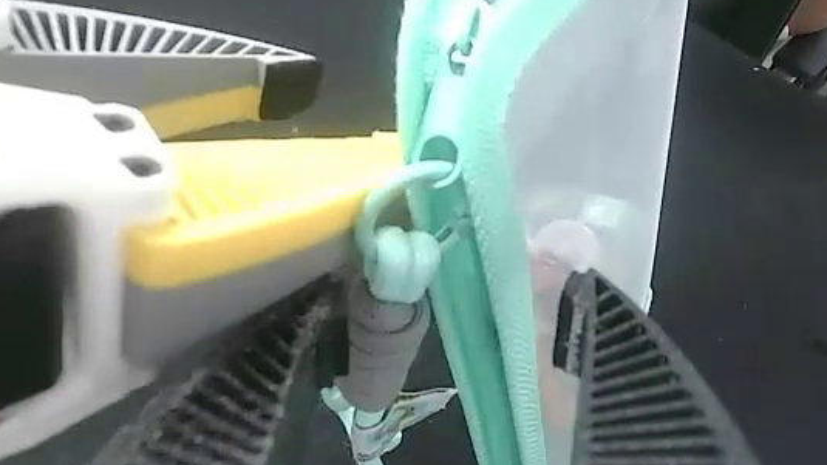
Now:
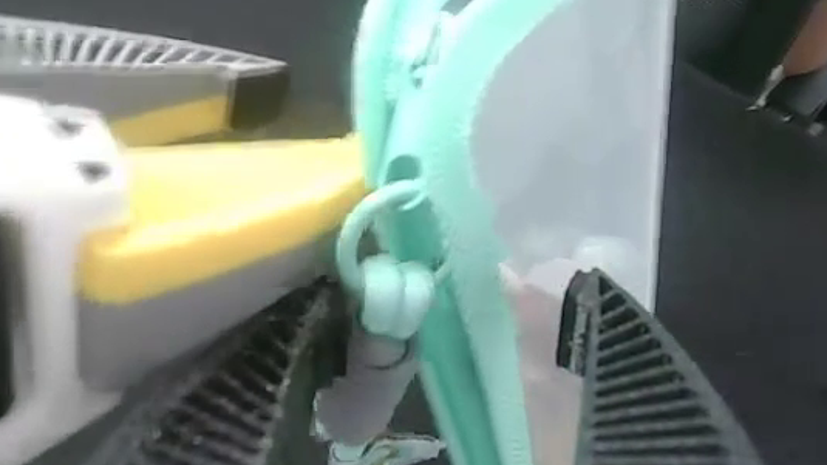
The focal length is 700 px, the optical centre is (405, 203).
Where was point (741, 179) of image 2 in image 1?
[745, 139]
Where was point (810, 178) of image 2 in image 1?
[813, 137]
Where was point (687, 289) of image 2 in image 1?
[687, 245]
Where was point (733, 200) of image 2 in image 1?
[736, 158]
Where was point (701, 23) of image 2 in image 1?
out of view
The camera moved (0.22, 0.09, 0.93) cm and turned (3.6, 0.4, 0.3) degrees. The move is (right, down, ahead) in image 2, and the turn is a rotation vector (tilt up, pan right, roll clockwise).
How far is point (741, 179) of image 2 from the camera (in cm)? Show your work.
In image 1: (745, 139)
Lens distortion: small
Corrected for the turn = (745, 139) rotated by (-3.6, -0.4, -0.3) degrees = (737, 182)
Parallax in x = 737 - 741 = -4 px, too small to triangulate
Depth by eye ~ 38.2 cm
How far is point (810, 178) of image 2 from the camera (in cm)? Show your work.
In image 1: (813, 137)
Lens distortion: small
Corrected for the turn = (813, 137) rotated by (-3.6, -0.4, -0.3) degrees = (805, 179)
Parallax in x = 805 - 810 = -5 px, too small to triangulate
Depth by eye ~ 38.6 cm
